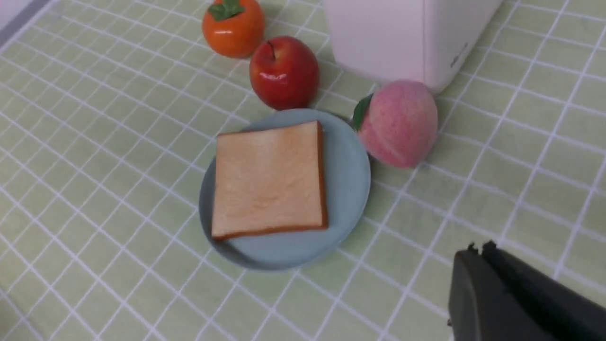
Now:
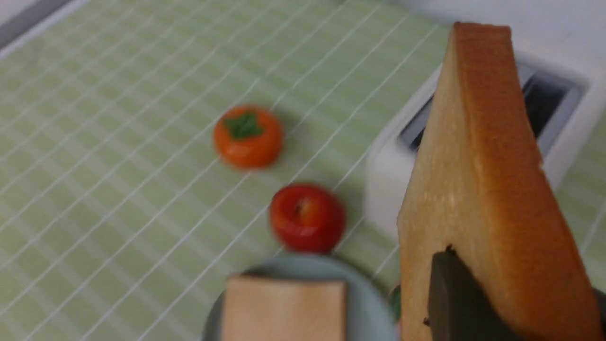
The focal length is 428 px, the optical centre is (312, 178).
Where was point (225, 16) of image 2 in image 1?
out of view
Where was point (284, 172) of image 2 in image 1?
hidden
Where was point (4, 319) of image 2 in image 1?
[37, 224]
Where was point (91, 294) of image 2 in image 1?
[108, 189]
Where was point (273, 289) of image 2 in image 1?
[255, 134]
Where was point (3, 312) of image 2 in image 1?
[36, 218]
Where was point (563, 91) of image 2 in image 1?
out of view
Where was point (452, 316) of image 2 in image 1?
on the gripper
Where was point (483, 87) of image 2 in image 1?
out of view
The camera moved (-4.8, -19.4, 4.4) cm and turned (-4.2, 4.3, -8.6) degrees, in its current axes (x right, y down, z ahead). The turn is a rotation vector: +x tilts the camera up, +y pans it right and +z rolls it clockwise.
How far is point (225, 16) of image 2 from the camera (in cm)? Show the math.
In image 1: out of view, so can't triangulate
Depth ≈ 68.0 cm
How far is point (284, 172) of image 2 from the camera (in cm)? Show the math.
In image 1: hidden, so can't triangulate
Depth ≈ 51.3 cm
